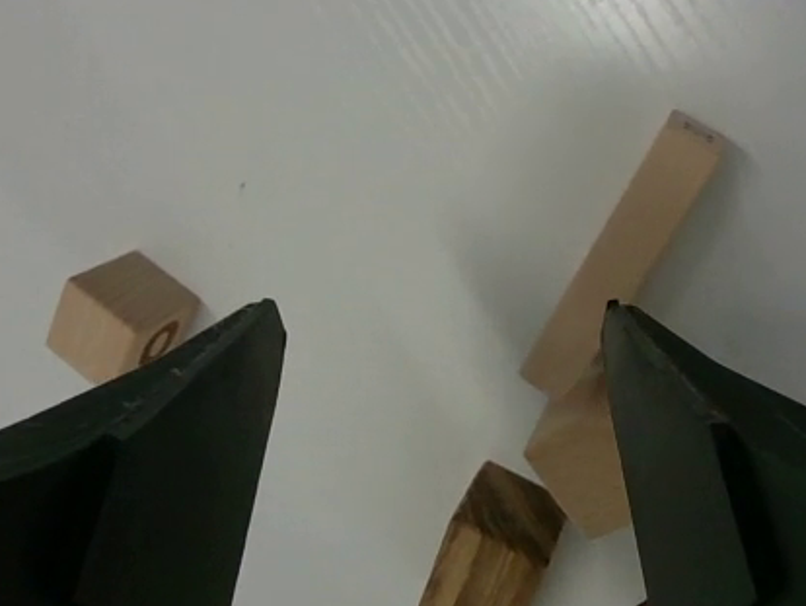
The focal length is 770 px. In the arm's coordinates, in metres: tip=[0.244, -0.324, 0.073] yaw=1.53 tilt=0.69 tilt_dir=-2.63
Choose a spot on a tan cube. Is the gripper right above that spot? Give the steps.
Tan cube: pixel (125, 310)
Where the gripper would land: (542, 234)
Offset right in the image ≈ -0.127 m
Offset up in the image ≈ -0.032 m
Image right, in the arm's axes = (cos(yaw), sin(yaw)) = (cos(1.53), sin(1.53)) = (0.041, 0.999)
Image up, in the arm's axes = (-sin(yaw), cos(yaw)) = (-0.999, 0.041)
Move = offset right × image right + offset up × image up = -0.127 × (0.041, 0.999) + (-0.032) × (-0.999, 0.041) = (0.027, -0.128) m
Goal = tip + move = (0.244, -0.324) + (0.027, -0.128) = (0.271, -0.452) m
Length of the move = √(0.027² + (-0.128)²) = 0.131 m
Lined up (within 0.02 m)? 0.131 ≥ 0.02, so no
